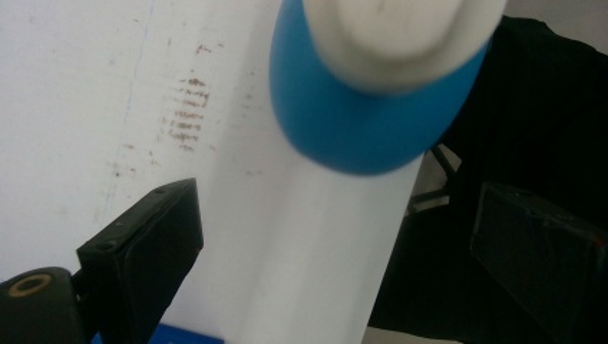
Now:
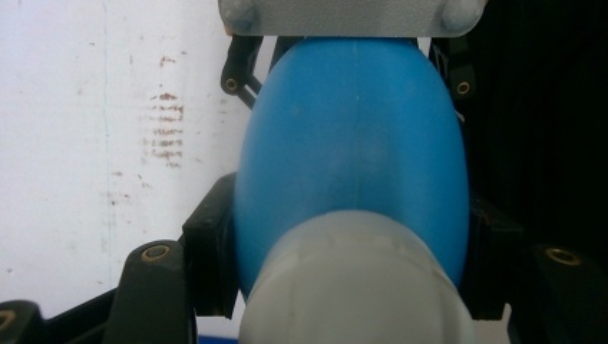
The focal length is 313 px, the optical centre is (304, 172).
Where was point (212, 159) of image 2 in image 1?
[226, 149]
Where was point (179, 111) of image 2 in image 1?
[204, 97]
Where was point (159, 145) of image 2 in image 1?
[177, 126]
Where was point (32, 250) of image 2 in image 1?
[20, 208]
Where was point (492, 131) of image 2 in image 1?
[488, 173]
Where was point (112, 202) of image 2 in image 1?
[116, 174]
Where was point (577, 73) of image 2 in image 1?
[569, 133]
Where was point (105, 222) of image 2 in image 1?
[104, 193]
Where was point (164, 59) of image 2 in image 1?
[200, 47]
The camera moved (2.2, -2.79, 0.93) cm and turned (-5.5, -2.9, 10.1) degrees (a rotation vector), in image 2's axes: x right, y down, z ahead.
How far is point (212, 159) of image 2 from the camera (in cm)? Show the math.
Match in image 1: (226, 149)
Lens distortion: small
Corrected for the turn = (226, 149) rotated by (5.5, 2.9, -10.1) degrees = (236, 132)
Shift in y = 132 - 159 = -27 px
Pixels from centre = 132 - 172 = -40 px
Depth = (focal length * move down - pixels from centre * move ahead) / shift = (313 * (-2.79) - (-40) * 0.93) / (-27) = (-873.27 - (-37.2)) / (-27) = -836.07 / (-27) = 31.0 cm
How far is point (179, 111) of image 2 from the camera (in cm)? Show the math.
Match in image 1: (204, 97)
Lens distortion: small
Corrected for the turn = (204, 97) rotated by (5.5, 2.9, -10.1) degrees = (205, 84)
Shift in y = 84 - 111 = -27 px
Pixels from centre = 84 - 172 = -88 px
Depth = (focal length * move down - pixels from centre * move ahead) / shift = (313 * (-2.79) - (-88) * 0.93) / (-27) = (-873.27 - (-81.84)) / (-27) = -791.43 / (-27) = 29.3 cm
